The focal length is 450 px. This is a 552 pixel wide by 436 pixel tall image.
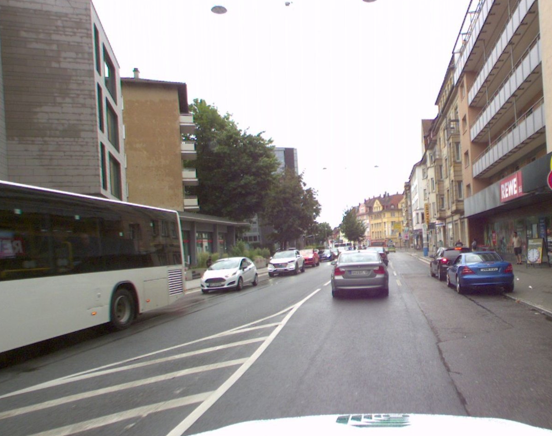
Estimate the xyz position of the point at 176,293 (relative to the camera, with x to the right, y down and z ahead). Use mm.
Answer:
(-2709, 2176, 13647)

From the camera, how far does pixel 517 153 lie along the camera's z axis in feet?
73.9

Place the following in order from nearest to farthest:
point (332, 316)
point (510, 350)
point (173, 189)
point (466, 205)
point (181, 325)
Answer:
point (510, 350) < point (332, 316) < point (181, 325) < point (466, 205) < point (173, 189)

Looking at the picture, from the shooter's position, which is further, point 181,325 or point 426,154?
point 426,154

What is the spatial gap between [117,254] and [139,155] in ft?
121

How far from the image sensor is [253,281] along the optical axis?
859 inches

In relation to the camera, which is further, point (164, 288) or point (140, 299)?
point (164, 288)

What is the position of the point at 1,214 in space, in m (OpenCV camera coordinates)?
(-5.22, -0.01, 10.14)

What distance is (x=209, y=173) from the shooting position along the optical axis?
56879 millimetres

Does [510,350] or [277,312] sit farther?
[277,312]

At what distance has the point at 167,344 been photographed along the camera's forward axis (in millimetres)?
8274

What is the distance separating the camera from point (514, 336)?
21.7 ft

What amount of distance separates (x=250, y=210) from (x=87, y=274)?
156ft

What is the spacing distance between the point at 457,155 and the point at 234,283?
27.0 meters

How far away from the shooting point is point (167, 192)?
4655cm

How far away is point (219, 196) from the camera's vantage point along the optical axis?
55.8 m

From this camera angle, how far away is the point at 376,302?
11433 millimetres

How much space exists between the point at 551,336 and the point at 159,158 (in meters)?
43.5

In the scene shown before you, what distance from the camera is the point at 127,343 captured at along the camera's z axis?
29.8 feet

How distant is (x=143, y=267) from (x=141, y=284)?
0.45m

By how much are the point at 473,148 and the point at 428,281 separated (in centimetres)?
1817

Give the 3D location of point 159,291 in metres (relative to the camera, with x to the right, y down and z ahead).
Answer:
(-2.91, 1.94, 12.63)

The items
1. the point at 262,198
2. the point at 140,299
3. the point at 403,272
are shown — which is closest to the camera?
the point at 140,299
